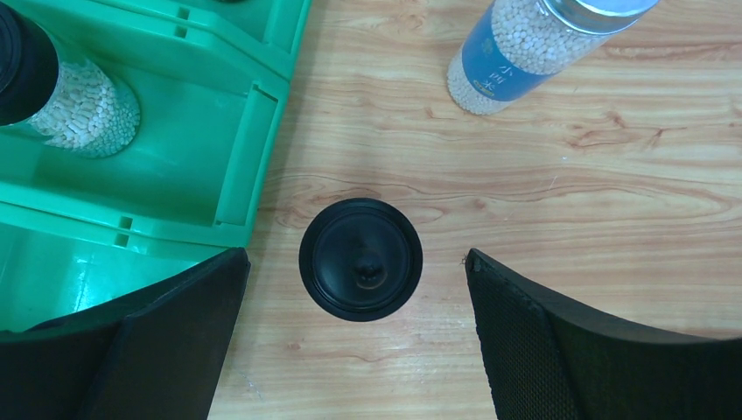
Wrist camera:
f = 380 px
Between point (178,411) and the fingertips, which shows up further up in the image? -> The fingertips.
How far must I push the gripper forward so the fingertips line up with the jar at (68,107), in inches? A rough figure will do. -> 4 inches.
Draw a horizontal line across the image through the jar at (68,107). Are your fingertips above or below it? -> Below.
